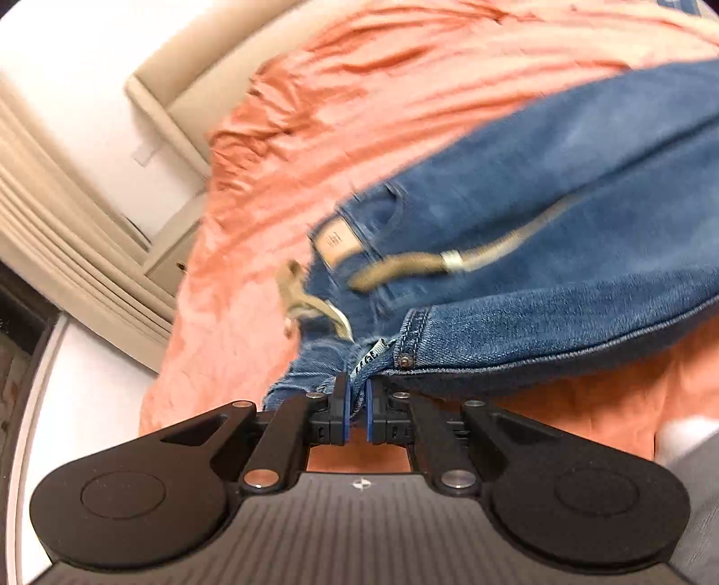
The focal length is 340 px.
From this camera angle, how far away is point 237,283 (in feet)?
1.582

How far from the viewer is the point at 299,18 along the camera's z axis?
0.894 m

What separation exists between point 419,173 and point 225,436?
400mm

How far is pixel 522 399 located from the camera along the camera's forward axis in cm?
19.7

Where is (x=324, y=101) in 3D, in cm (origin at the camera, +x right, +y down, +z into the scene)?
(-9.6, -53.6, 77.5)

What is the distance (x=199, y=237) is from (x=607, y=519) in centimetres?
85.3

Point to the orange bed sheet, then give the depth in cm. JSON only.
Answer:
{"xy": [324, 103], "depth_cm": 77.3}

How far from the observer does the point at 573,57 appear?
0.391 metres

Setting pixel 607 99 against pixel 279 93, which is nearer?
pixel 607 99

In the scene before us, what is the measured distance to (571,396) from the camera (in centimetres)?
18.7

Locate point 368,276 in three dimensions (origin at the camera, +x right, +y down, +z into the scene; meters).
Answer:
(0.008, -0.025, 0.322)

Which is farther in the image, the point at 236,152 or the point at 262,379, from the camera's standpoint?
the point at 236,152

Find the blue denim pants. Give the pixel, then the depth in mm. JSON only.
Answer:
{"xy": [562, 189], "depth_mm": 279}

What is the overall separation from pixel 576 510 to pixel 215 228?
0.764 m

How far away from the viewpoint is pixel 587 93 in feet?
1.109

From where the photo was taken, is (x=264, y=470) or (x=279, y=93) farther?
(x=279, y=93)

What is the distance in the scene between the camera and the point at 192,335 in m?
0.463

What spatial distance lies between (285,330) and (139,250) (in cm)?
136.4

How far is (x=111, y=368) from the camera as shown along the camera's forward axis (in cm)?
101.8
